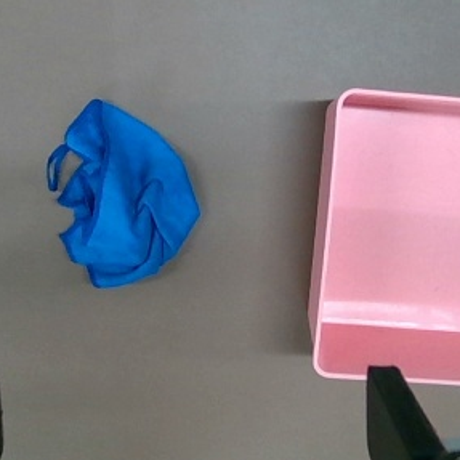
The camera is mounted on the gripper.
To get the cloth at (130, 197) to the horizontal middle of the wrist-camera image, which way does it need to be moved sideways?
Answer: right
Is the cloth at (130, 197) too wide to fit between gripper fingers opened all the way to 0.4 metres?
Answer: No.
